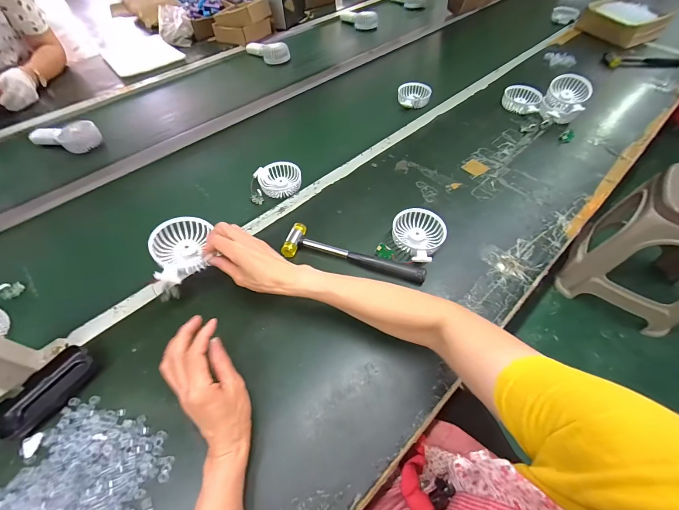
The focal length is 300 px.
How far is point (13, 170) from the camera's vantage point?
31.93 inches

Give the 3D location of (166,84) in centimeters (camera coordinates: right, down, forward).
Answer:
(-59.7, -58.8, 102.8)

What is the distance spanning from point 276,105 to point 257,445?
33.46 inches

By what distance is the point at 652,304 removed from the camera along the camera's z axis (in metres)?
1.048

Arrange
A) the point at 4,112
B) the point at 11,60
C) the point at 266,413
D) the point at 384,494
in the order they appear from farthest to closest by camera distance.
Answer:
the point at 11,60 → the point at 4,112 → the point at 384,494 → the point at 266,413

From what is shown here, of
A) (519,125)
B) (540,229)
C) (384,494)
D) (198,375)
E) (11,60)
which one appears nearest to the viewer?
(198,375)

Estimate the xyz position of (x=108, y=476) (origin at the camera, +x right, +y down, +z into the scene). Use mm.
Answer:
(-262, 250, 338)

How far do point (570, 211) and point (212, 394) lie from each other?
673 mm

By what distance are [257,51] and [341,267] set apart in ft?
3.002

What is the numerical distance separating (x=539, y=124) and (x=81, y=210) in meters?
1.077

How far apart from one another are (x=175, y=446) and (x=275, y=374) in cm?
14.2

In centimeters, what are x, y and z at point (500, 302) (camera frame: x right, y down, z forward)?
(25.3, 7.5, 47.0)

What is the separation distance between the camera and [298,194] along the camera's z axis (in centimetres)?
61.7

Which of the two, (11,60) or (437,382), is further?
(11,60)

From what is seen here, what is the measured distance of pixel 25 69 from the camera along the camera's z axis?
0.914 metres

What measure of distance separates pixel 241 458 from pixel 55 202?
68.3 centimetres

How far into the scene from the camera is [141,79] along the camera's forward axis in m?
1.005

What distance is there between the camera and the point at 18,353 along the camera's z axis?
15.69 inches

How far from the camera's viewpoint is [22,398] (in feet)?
1.223

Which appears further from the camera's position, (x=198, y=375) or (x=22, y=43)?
(x=22, y=43)

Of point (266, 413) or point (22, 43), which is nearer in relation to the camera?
point (266, 413)

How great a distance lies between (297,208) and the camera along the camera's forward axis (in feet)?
1.912

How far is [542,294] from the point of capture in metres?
1.203
